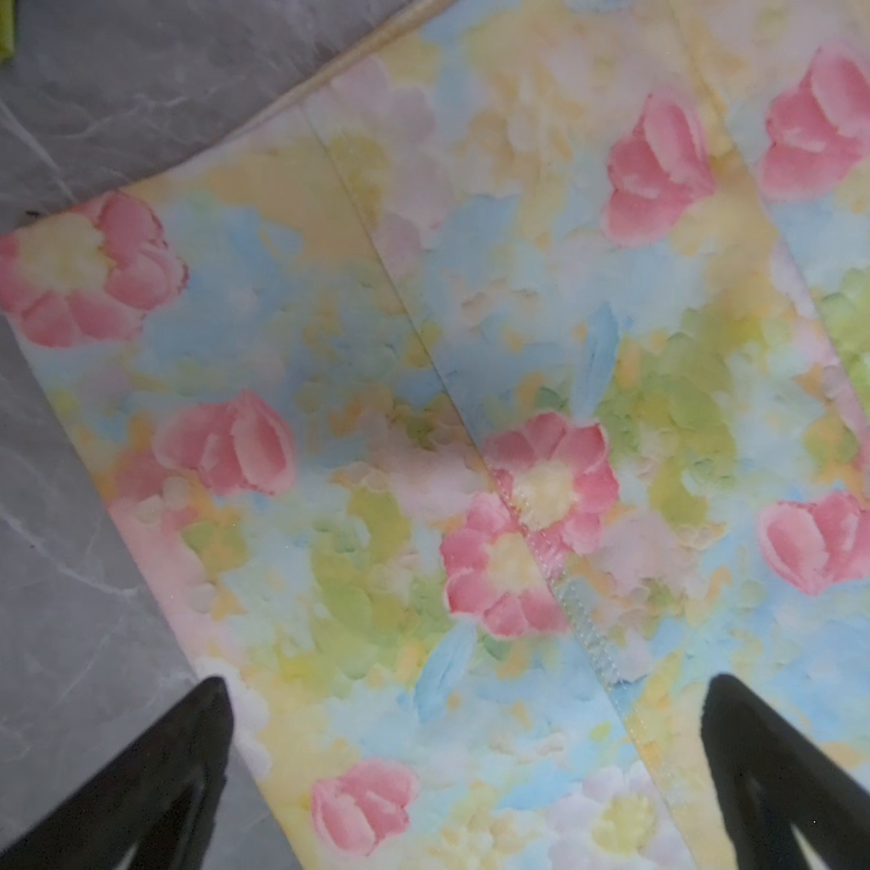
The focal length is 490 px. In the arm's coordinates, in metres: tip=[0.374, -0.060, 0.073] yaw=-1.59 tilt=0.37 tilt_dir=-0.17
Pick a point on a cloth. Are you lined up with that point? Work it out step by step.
Cloth: pixel (641, 354)
Going straight down, the gripper lands at: (464, 579)
Offset right in the image ≈ 0.054 m
Offset up in the image ≈ 0.065 m
Image right, in the arm's axes = (cos(yaw), sin(yaw)) = (cos(-1.59), sin(-1.59)) = (-0.019, -1.000)
Image up, in the arm's axes = (-sin(yaw), cos(yaw)) = (1.000, -0.019)
Move = offset right · image right + offset up · image up = 0.054 · (-0.019, -1.000) + 0.065 · (1.000, -0.019) = (0.064, -0.055) m
New position = tip + move = (0.374, -0.060) + (0.064, -0.055) = (0.438, -0.115) m
Length of the move = √(0.064² + (-0.055)²) = 0.084 m
Lined up (within 0.02 m)? 0.084 ≥ 0.02, so no
